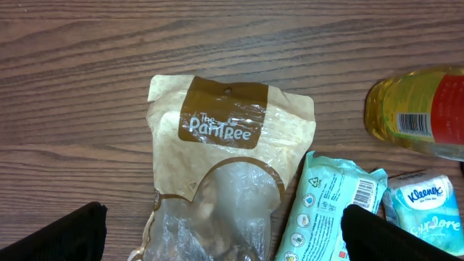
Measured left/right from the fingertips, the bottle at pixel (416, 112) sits 5 inches right.
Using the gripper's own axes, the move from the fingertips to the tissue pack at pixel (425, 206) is 7 inches right, 3 inches down and 3 inches forward.
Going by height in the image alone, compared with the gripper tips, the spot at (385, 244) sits lower.
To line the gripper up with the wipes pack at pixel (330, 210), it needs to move 4 inches right.
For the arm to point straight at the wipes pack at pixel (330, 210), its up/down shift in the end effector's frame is 3 inches down.
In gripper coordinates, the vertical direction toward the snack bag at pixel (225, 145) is down.
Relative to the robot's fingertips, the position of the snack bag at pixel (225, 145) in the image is higher.
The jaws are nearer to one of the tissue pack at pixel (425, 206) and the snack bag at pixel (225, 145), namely the snack bag.
